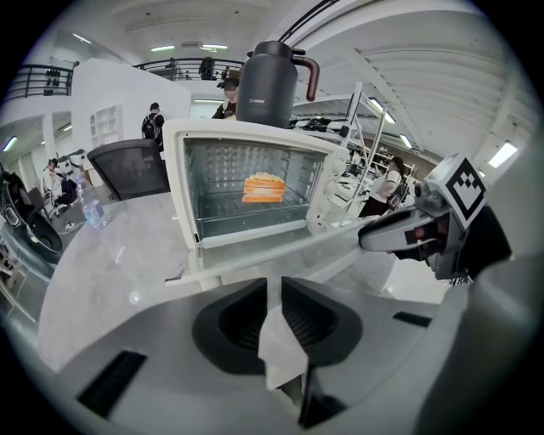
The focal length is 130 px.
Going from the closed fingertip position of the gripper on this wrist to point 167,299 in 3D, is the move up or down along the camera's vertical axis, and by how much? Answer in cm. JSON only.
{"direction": "down", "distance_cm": 10.5}

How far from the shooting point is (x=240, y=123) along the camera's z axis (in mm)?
171

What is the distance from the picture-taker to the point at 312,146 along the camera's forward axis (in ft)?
0.85

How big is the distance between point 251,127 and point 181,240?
318 mm

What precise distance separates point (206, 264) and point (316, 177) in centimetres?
35.5

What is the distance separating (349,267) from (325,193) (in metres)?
0.23

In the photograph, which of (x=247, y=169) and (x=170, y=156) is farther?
(x=247, y=169)

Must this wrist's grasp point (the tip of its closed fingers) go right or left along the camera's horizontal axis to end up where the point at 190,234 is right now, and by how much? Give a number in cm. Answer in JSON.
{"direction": "left", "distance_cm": 17.5}

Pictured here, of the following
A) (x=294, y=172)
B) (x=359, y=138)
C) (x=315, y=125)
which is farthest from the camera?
(x=315, y=125)

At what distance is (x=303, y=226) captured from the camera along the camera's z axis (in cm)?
40.2

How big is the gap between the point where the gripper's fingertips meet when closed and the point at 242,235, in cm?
21.8

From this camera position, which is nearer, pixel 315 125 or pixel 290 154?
pixel 290 154

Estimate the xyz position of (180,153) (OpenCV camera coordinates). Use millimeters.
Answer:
(-137, -94, 156)

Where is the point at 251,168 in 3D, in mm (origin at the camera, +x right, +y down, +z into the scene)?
(-81, -183, 475)

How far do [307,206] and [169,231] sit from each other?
425 millimetres

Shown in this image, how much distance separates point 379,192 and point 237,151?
2040 millimetres

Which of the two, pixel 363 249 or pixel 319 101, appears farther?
pixel 319 101

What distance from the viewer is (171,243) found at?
28.2 cm

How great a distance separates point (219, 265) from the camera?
25.7 cm

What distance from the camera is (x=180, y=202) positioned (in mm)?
192

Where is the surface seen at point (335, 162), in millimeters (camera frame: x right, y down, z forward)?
(169, -142, 307)

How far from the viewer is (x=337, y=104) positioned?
1160mm

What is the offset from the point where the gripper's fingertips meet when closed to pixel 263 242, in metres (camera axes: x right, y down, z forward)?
(-0.032, 0.019, 0.229)

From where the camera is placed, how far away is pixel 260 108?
0.22 meters

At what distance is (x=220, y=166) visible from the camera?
423 mm

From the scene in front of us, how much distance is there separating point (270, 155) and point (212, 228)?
357 mm

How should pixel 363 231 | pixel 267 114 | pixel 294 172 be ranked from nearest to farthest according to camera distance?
pixel 363 231 < pixel 267 114 < pixel 294 172
